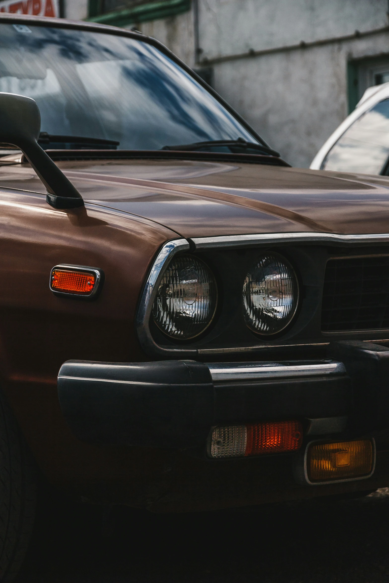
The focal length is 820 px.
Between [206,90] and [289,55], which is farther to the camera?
[289,55]

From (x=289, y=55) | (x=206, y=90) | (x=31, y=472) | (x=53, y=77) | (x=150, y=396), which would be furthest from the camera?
(x=289, y=55)

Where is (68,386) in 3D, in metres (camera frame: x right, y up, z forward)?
(-0.31, -0.24, 2.02)

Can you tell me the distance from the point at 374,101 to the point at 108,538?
11.8 feet

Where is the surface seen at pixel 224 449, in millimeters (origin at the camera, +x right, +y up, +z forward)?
(75, -398, 2064)

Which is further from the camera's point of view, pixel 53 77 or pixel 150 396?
pixel 53 77

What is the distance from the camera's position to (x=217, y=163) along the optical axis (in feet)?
10.5

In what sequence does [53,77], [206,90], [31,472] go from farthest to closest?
1. [206,90]
2. [53,77]
3. [31,472]

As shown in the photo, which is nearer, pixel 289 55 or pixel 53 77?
pixel 53 77

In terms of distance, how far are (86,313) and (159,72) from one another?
196 cm

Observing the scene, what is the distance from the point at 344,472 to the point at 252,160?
160 cm

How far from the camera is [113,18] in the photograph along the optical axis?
44.5ft

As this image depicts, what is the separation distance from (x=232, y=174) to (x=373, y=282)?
750 millimetres

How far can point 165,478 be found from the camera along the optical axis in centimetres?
215

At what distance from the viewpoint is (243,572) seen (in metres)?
2.57

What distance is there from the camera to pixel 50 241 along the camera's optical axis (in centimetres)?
217

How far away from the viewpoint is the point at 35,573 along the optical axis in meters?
2.60

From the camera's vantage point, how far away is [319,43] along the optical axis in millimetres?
11109

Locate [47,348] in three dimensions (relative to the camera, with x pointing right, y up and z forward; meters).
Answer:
(-0.39, -0.15, 2.14)

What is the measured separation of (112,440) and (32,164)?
82 centimetres

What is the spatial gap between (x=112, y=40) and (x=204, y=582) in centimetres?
240

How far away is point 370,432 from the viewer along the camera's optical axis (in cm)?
211

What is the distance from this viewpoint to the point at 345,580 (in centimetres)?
252
